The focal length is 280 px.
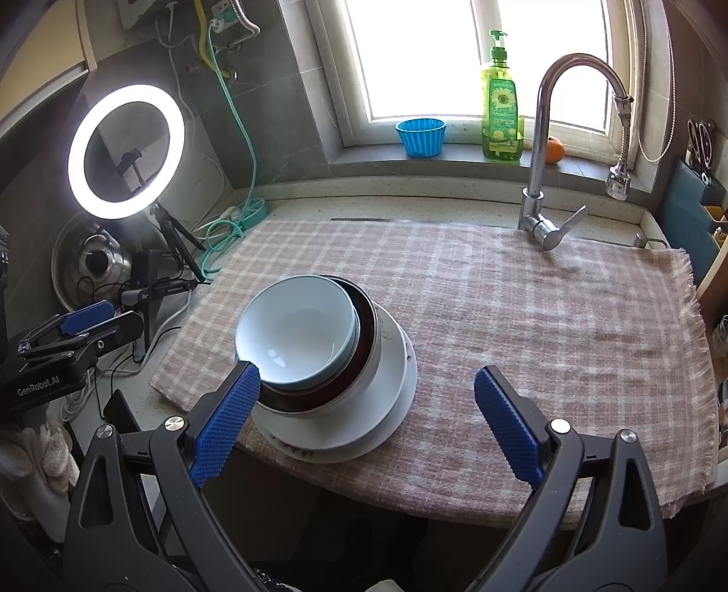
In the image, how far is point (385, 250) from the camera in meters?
0.452

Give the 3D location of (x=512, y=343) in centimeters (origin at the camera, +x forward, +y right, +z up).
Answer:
(30.0, 18.0, -6.5)

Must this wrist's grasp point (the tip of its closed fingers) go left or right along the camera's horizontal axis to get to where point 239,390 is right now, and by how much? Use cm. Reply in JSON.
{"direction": "left", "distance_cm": 5.2}

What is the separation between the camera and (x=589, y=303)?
0.980ft

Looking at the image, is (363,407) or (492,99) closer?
(363,407)

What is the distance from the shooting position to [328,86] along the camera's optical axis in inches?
21.94

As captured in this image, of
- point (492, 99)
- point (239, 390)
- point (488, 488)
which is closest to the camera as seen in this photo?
point (239, 390)

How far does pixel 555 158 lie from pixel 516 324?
15.98 inches

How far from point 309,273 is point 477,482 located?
380 mm

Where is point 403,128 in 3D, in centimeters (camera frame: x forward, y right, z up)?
(56.7, 9.2, 36.9)

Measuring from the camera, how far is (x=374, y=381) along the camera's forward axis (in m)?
0.251

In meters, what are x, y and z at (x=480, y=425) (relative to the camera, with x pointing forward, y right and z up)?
(0.248, 0.121, -0.142)

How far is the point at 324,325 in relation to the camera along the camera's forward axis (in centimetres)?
23.9

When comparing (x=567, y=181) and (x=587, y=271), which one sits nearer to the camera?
(x=587, y=271)

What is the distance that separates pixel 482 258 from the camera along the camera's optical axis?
398mm

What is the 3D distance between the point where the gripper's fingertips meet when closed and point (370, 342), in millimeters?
96

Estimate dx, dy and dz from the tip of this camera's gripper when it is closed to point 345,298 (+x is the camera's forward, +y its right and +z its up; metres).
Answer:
(0.105, -0.016, 0.028)

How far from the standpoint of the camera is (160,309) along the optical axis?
0.507m

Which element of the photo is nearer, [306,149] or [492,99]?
[492,99]

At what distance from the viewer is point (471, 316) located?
13.29 inches

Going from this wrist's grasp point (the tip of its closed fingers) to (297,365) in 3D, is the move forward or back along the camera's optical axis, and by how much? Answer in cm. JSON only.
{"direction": "forward", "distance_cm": 9.5}

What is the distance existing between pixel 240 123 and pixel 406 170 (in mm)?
378

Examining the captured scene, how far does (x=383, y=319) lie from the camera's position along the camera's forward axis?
0.303 meters

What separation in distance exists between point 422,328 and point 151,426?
47.3cm

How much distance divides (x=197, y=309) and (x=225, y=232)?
27.8 centimetres

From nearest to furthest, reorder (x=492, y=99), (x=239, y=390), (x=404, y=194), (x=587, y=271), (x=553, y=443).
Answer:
(x=553, y=443) → (x=239, y=390) → (x=587, y=271) → (x=492, y=99) → (x=404, y=194)

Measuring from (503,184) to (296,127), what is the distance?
0.479 meters
